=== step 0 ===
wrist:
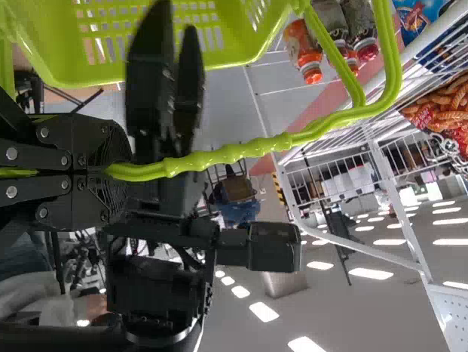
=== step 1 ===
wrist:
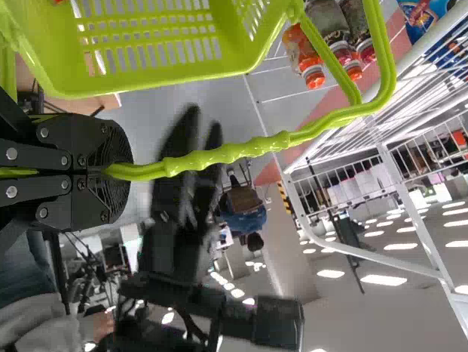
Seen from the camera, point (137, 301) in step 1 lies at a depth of 28.5 cm.
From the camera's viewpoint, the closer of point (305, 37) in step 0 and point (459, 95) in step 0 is point (459, 95) in step 0.
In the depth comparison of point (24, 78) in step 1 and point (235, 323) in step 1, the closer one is point (235, 323) in step 1.
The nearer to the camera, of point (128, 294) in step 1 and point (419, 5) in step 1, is point (128, 294) in step 1.
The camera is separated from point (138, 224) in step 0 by 25.8 cm.
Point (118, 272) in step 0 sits 27.3 cm from the camera.
